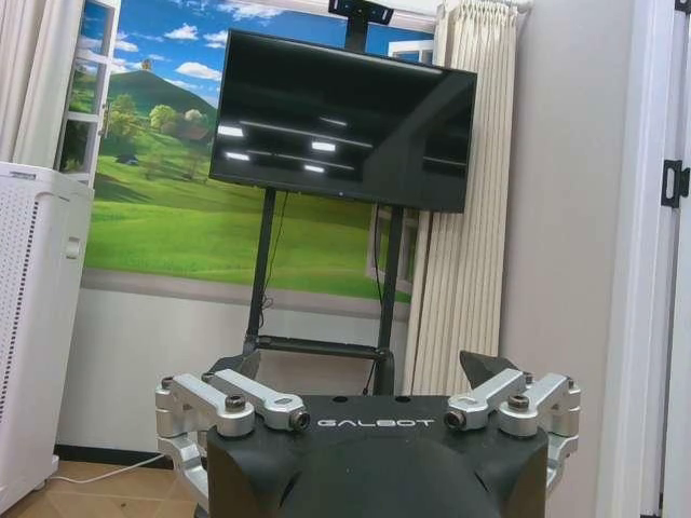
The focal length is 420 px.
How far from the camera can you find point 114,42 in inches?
69.38

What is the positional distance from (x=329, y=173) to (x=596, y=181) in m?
0.874

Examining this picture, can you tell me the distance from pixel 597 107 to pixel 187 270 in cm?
159.0

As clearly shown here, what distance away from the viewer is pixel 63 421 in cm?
167.4

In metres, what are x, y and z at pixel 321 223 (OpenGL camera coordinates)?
(-0.083, 0.167, -1.800)

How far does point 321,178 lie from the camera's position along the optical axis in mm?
1563

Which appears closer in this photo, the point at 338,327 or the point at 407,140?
the point at 407,140

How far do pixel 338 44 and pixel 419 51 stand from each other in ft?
1.192

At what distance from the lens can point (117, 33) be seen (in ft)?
5.791

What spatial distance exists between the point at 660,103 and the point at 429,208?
2.463 feet

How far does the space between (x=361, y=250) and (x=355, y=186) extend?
33.0 cm

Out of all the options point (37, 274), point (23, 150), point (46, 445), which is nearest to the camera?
point (37, 274)

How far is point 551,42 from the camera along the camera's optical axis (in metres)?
1.605

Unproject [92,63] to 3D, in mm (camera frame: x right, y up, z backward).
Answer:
(-1039, 839, -1750)

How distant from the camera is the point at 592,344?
1.226 m

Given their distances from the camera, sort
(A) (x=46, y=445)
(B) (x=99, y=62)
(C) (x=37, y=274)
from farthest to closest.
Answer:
(B) (x=99, y=62)
(A) (x=46, y=445)
(C) (x=37, y=274)

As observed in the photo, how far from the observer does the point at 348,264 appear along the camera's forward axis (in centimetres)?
180.1

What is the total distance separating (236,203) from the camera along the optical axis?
5.824 ft

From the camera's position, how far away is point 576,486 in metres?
1.227

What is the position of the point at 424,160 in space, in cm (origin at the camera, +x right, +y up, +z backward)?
(32.2, 39.4, -161.6)

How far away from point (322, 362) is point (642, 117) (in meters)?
1.362

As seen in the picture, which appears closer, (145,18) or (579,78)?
(579,78)
